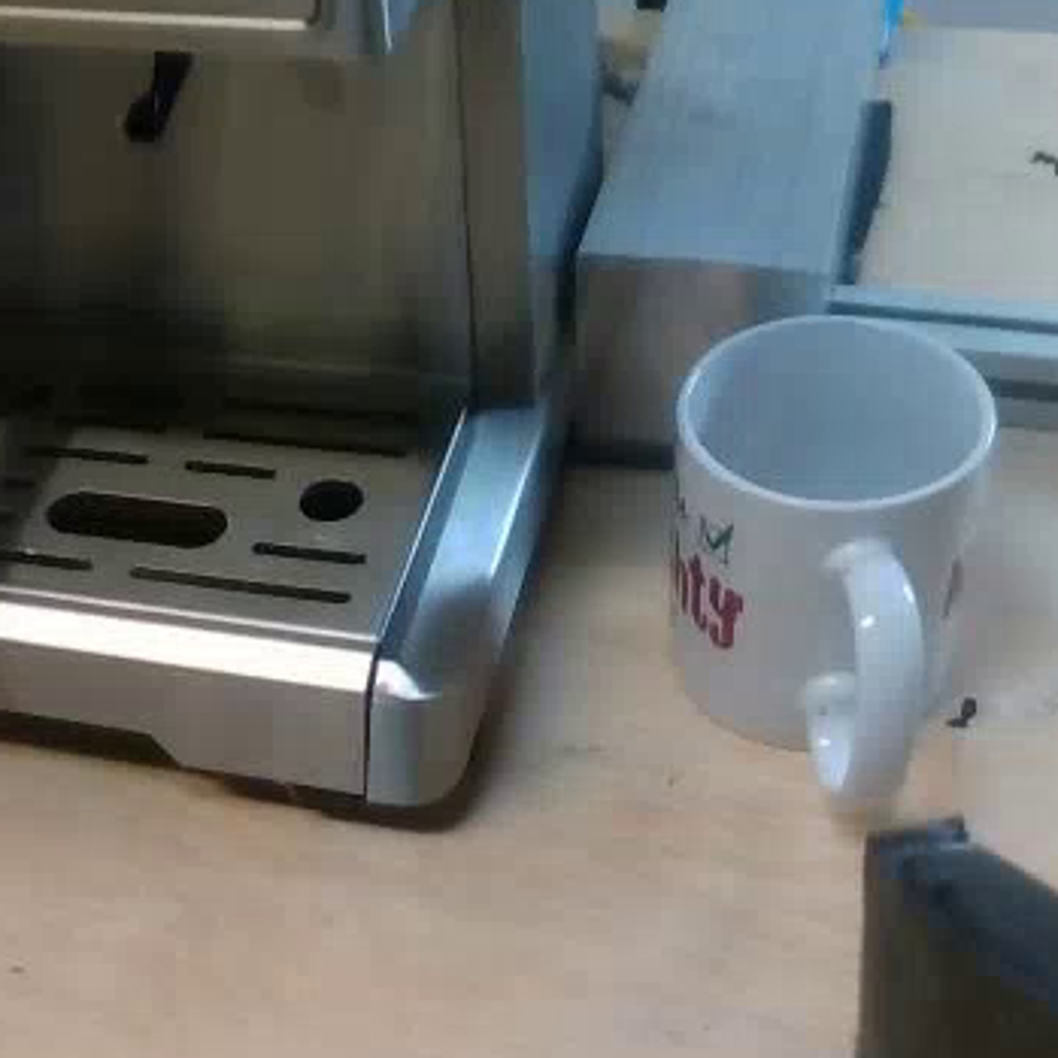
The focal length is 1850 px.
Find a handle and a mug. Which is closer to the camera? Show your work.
Handle: at (862, 716), depth ≈ 46.5 cm
Mug: at (835, 435), depth ≈ 53.7 cm
Compare the depths: 46.5 < 53.7
Closer to the camera: handle
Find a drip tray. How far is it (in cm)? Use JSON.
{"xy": [156, 556], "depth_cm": 53.8}
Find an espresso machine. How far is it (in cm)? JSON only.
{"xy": [107, 198], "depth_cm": 57.0}
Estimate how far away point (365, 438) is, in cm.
56.7
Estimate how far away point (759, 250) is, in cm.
57.3
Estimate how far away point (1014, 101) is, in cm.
76.5
